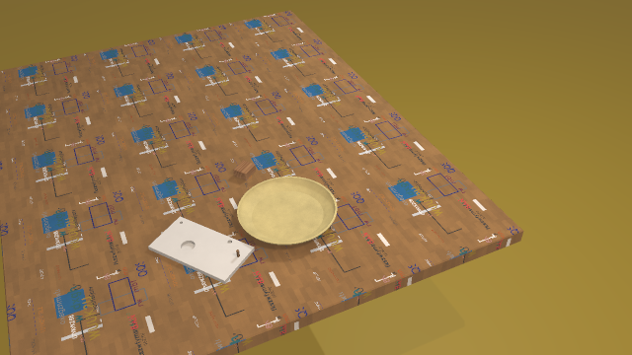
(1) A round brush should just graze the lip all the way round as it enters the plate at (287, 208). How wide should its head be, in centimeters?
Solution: 17.7
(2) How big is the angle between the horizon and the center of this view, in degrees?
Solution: 40
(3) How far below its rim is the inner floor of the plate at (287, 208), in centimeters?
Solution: 1.7
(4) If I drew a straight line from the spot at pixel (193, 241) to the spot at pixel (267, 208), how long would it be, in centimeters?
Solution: 15.2
